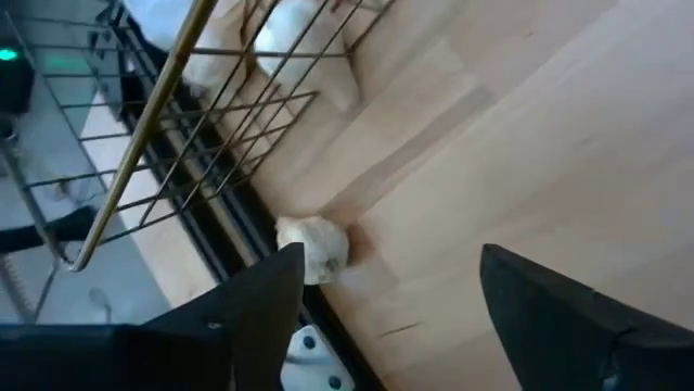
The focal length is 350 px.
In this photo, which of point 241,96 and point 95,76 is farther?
point 95,76

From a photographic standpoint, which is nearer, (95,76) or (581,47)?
(581,47)

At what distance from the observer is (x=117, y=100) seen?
0.289 metres

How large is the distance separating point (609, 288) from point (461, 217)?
7.3cm

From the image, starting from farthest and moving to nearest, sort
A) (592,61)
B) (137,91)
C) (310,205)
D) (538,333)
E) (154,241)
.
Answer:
(154,241)
(137,91)
(310,205)
(592,61)
(538,333)

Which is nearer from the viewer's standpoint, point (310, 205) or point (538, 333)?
point (538, 333)

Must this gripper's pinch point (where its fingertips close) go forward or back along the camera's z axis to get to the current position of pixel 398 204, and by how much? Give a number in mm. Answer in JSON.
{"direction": "forward", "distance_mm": 96}

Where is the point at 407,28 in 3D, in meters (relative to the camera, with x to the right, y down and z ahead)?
(0.030, -0.089, 0.183)

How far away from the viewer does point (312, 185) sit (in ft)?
0.767

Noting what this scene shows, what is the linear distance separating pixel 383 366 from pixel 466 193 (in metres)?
0.131

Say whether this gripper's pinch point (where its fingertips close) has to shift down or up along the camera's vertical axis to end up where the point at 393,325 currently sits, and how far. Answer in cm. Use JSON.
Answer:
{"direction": "down", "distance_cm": 6.2}

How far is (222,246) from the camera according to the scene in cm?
27.5

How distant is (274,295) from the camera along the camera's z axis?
80mm

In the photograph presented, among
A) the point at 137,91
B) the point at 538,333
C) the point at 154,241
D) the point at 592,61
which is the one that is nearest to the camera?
the point at 538,333

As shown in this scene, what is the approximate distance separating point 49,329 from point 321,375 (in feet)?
0.736

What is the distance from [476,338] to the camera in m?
0.198

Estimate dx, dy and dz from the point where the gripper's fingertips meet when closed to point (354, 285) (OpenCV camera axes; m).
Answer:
(-0.008, 0.038, 0.124)

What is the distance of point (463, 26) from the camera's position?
169 mm

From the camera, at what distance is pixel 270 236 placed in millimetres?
249

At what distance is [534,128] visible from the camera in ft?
0.534

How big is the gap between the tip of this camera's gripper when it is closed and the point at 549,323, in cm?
5.0

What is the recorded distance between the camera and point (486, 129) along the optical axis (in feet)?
0.569

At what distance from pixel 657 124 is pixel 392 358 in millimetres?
189

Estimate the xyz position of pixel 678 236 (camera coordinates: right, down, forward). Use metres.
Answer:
(0.136, 0.015, 0.145)

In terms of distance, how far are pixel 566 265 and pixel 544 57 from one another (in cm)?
9.8

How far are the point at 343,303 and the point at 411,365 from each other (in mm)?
59

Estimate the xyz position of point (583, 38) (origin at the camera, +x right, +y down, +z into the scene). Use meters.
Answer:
(0.099, -0.068, 0.147)
